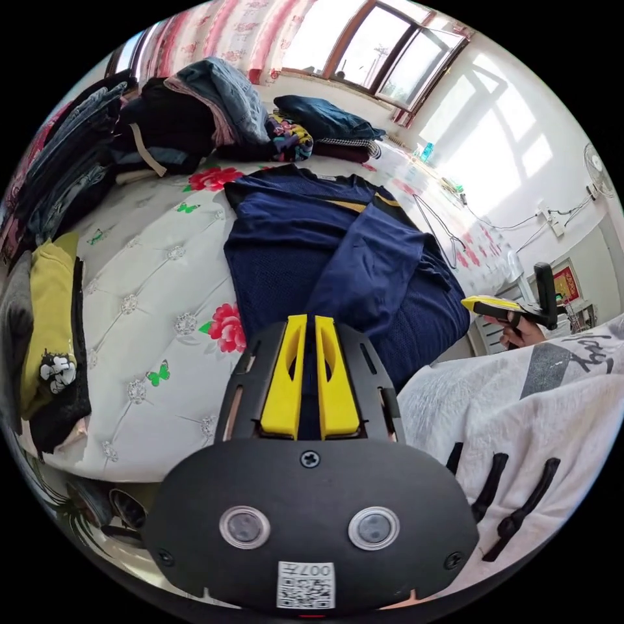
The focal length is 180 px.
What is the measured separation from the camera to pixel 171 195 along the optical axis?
0.993 feet

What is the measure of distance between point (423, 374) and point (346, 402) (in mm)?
303

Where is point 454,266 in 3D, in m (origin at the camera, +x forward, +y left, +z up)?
(0.496, -0.476, 0.167)

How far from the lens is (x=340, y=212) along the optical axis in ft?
1.302

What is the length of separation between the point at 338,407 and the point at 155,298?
0.309 meters

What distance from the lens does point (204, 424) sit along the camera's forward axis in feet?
0.590

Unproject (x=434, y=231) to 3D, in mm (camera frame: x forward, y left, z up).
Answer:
(563, -460, 324)

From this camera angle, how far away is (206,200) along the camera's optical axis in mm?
321

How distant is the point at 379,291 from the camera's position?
0.330 meters

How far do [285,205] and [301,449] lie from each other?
425mm

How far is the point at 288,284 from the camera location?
290 mm

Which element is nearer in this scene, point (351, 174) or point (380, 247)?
point (380, 247)

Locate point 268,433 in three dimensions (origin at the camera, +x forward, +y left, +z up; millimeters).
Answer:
(61, 18, -45)

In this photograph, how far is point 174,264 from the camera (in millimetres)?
250

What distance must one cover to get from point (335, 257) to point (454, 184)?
6.723 ft

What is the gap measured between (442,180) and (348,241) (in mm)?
1819

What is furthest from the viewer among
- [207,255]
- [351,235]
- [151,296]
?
[351,235]

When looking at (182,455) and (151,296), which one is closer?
(182,455)

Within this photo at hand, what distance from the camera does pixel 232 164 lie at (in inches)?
15.81

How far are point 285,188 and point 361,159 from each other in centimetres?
50.6

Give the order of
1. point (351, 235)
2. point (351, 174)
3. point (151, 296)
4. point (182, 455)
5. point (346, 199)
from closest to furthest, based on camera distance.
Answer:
point (182, 455) → point (151, 296) → point (351, 235) → point (346, 199) → point (351, 174)

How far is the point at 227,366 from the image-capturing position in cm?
21.8
